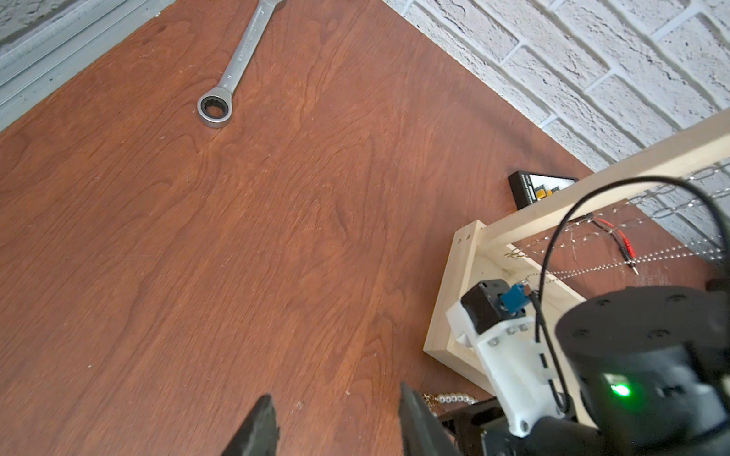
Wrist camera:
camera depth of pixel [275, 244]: 29.3cm.
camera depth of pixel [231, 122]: 31.5cm.
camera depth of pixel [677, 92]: 50.9cm.
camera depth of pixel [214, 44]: 33.9cm.
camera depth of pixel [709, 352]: 12.6cm.
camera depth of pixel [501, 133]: 52.2cm.
